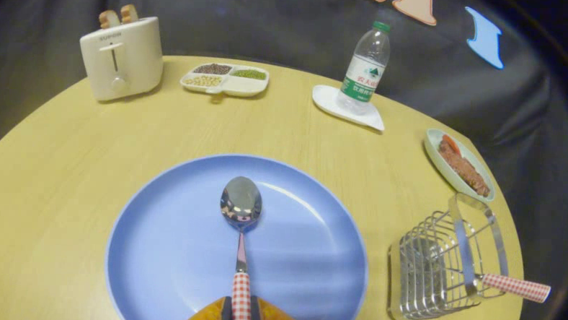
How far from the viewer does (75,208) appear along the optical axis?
0.17m

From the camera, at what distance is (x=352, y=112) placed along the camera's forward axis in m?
0.44

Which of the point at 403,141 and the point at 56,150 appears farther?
the point at 403,141

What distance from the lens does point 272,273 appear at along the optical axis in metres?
0.17

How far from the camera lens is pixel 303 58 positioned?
628 mm

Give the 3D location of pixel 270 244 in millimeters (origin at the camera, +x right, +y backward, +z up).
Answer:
(-10, -190, -82)

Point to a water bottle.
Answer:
(367, 68)

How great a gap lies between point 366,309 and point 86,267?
263mm

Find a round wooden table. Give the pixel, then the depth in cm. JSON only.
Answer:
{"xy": [66, 176], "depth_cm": 20.0}

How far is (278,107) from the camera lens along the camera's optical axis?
0.40 metres

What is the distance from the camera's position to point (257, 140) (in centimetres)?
31.2

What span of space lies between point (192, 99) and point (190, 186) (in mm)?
228

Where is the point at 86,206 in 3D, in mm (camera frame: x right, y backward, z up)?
(-205, -179, -44)

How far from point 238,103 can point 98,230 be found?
0.30 m

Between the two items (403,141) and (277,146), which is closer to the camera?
(277,146)

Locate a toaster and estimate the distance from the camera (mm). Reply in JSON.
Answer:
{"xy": [122, 58], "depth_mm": 290}

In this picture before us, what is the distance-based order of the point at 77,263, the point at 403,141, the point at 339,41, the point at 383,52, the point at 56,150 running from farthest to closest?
the point at 339,41 → the point at 403,141 → the point at 383,52 → the point at 56,150 → the point at 77,263

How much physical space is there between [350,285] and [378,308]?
0.05 m

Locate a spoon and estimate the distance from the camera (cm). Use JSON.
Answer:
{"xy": [241, 227], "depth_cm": 18.9}

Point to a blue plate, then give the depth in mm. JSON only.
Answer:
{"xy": [168, 243], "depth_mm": 166}

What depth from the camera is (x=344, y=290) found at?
0.524ft

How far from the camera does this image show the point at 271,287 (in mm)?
159
